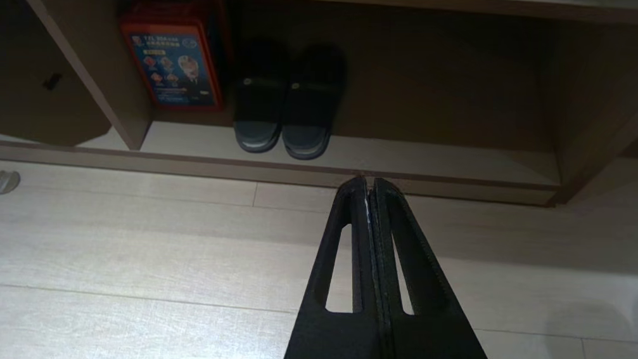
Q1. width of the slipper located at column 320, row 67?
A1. 99 millimeters

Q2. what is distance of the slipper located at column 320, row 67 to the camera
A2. Estimated at 824 millimeters.

